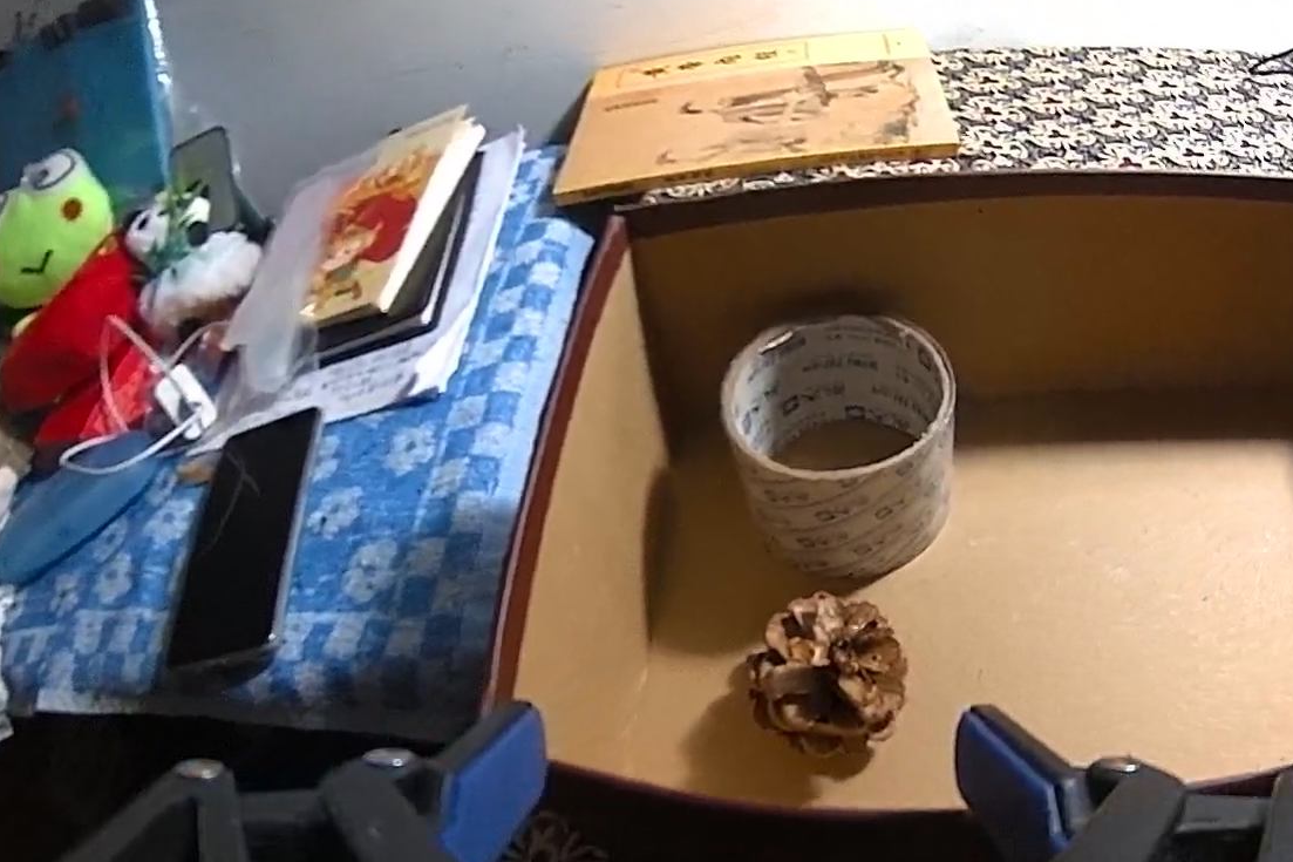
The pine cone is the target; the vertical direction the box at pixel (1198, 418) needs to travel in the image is down.
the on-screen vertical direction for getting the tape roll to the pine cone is down
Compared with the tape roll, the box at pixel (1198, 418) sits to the right in the photo.
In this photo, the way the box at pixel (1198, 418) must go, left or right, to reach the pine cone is left.
